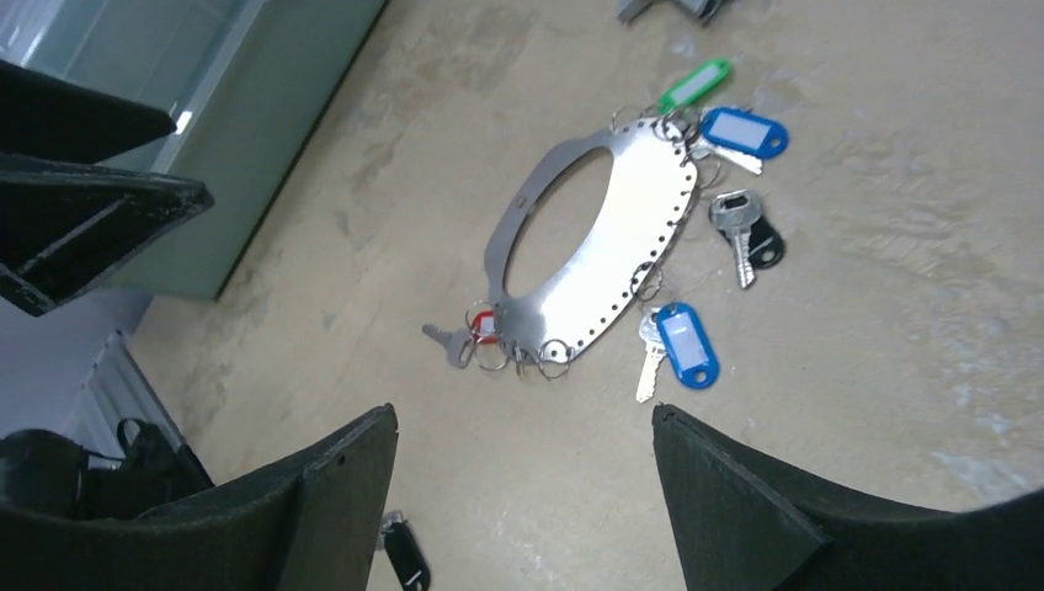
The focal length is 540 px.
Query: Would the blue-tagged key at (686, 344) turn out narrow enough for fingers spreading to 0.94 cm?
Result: Nope
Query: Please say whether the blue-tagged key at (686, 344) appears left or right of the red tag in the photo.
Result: right
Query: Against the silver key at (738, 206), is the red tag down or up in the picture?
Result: down
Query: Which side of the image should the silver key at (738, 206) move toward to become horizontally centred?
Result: left
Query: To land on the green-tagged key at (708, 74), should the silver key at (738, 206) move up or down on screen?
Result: up
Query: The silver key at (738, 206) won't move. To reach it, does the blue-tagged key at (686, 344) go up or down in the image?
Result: up
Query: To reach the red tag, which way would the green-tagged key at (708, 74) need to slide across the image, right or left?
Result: left
